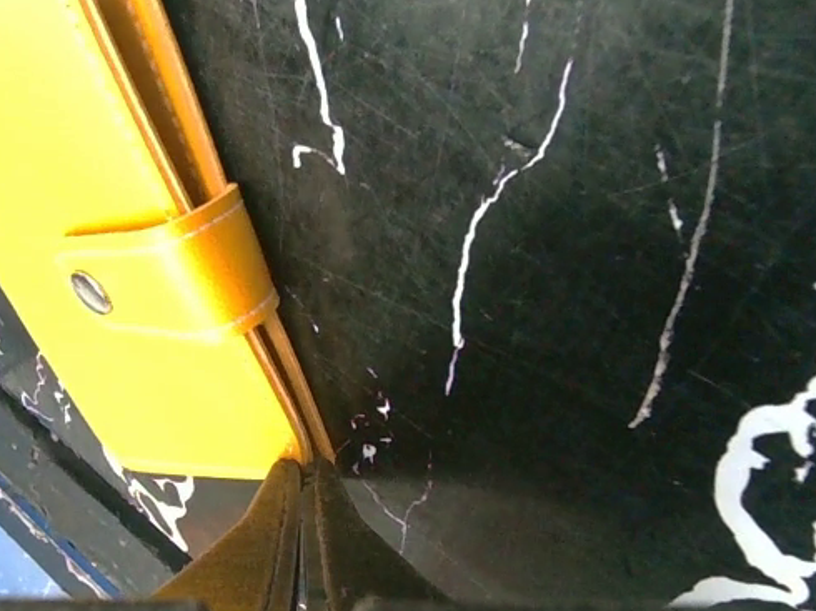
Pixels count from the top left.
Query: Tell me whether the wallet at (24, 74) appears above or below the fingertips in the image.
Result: above
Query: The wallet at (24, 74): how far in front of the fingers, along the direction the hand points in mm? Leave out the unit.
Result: 28
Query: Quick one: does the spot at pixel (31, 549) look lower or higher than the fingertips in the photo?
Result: lower
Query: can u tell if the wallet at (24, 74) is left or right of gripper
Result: left
